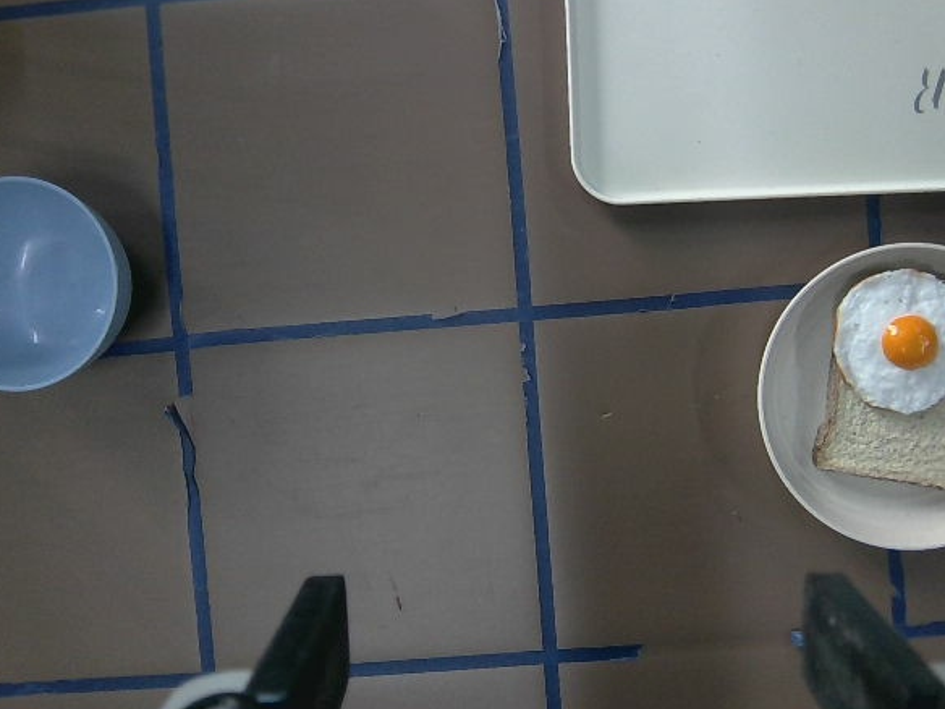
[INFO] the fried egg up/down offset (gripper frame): Up 0.013 m.
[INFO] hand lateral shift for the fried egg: Right 0.233 m.
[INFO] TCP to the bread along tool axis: 0.328 m.
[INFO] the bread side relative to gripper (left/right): Right.
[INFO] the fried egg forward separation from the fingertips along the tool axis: 0.319 m.
